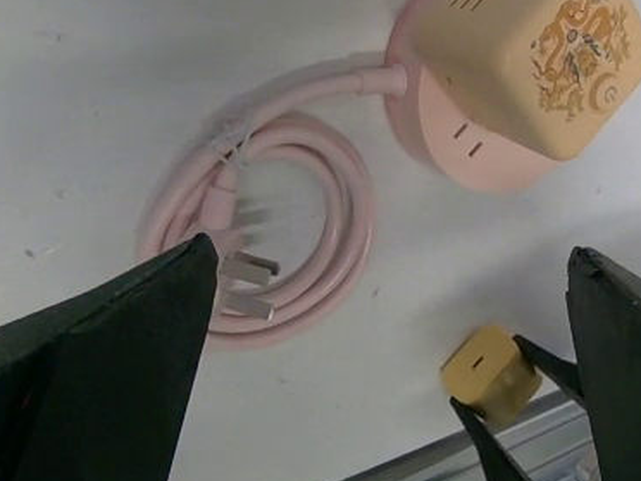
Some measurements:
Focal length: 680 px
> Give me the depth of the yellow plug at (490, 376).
~13.8 inches
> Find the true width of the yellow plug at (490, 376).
~1.8 inches
